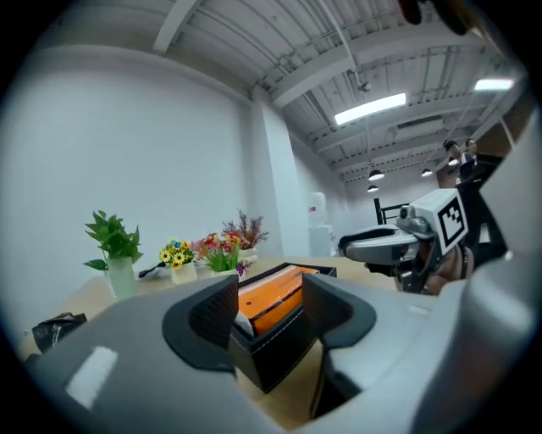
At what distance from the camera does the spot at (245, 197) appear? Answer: ~1.244 m.
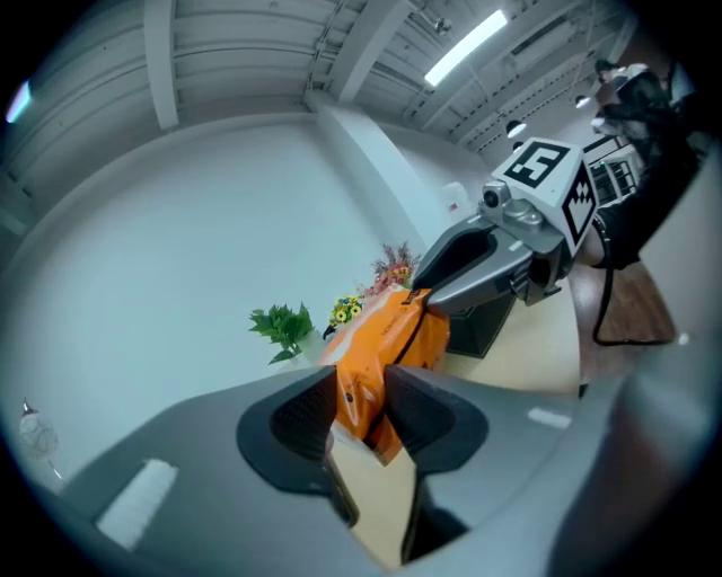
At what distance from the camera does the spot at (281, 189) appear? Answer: ~1.038 m.
